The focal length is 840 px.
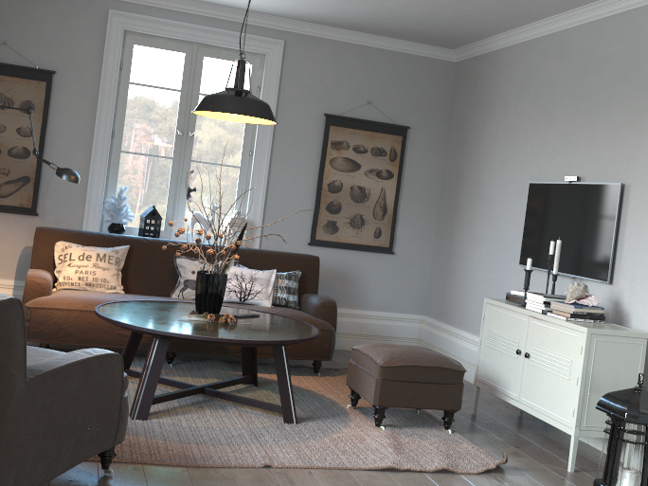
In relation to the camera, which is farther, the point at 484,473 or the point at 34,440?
the point at 484,473

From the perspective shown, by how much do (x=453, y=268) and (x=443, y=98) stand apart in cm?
156

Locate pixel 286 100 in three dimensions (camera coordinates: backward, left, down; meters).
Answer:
(-7.08, 0.32, -1.20)

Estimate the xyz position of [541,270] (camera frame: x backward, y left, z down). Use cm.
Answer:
(-581, -150, 19)

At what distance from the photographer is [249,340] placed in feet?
14.2

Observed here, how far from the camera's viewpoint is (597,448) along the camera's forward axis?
4970 mm

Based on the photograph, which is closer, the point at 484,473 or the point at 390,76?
the point at 484,473

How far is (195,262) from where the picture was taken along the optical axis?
6143 millimetres

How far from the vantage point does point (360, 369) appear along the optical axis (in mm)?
4961

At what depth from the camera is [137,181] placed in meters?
6.82

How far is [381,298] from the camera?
745 centimetres

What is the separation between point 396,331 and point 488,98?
2186 mm

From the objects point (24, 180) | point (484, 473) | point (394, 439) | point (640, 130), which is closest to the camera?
point (484, 473)

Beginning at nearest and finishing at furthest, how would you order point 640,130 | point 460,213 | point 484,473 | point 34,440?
point 34,440, point 484,473, point 640,130, point 460,213

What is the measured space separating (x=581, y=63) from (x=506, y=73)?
3.41ft

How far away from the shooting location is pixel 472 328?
6.70 metres

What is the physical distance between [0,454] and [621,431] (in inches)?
110

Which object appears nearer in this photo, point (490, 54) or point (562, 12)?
point (562, 12)

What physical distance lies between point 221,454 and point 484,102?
4.04 metres

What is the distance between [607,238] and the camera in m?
5.06

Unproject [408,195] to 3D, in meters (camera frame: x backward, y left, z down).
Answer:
(-7.45, -0.75, -0.42)

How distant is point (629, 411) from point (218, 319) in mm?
2245

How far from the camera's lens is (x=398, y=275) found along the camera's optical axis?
7.49m
